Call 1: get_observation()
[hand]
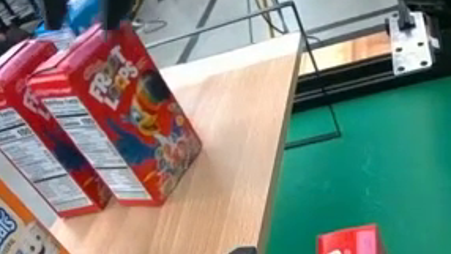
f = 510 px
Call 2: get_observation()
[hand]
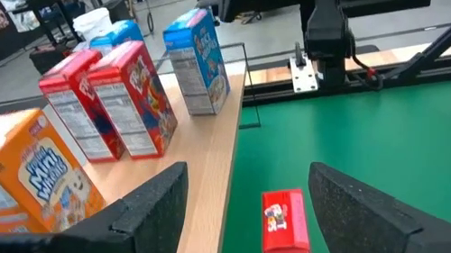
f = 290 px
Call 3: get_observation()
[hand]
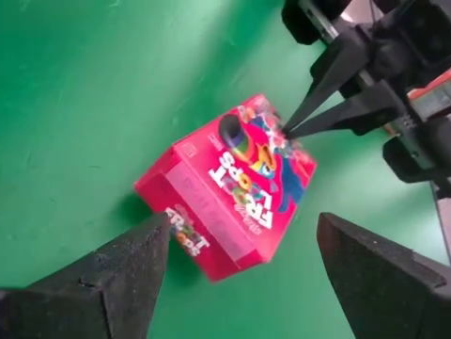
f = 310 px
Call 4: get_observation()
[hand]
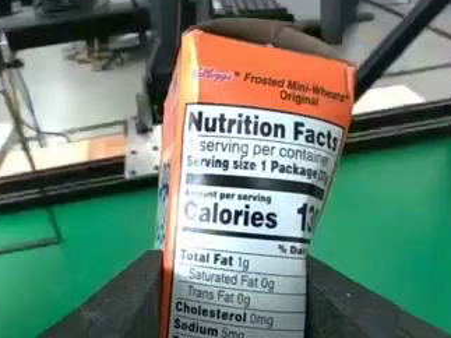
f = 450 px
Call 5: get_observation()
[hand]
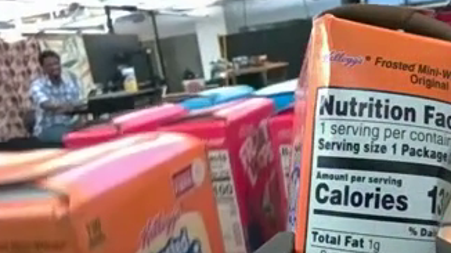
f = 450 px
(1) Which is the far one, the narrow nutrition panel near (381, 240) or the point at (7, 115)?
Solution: The point at (7, 115)
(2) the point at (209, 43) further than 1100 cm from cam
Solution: No
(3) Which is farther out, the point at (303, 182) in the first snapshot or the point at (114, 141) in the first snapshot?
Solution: The point at (303, 182) in the first snapshot
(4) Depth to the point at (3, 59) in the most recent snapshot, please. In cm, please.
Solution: 555.2 cm
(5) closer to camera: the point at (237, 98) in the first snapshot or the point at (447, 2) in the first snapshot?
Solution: The point at (237, 98) in the first snapshot
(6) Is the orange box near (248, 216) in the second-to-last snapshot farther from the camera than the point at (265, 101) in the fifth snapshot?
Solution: No
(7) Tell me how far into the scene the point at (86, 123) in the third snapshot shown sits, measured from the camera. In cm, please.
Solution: 17.9 cm
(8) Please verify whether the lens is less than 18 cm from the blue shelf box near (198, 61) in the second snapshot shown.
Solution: No
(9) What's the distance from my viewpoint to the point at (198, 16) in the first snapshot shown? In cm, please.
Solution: 371.6 cm
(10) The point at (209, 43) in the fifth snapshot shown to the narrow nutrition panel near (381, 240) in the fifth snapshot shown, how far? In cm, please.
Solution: 552.3 cm
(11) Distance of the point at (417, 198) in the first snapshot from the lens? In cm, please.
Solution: 48.8 cm
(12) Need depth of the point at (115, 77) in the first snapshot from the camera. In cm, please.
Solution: 38.4 cm
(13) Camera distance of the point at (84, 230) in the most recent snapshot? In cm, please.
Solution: 11.3 cm
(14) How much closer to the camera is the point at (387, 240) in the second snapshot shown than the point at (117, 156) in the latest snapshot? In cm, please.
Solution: 8.0 cm
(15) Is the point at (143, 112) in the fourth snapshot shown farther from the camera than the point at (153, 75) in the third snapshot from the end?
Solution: Yes
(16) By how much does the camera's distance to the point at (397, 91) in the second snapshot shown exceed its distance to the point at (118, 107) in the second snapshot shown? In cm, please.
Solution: 27.3 cm
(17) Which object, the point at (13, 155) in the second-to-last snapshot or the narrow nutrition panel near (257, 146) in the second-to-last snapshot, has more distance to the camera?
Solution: The point at (13, 155) in the second-to-last snapshot
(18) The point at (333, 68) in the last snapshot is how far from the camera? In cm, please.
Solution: 8.9 cm
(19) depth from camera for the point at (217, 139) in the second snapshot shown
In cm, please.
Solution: 35.6 cm
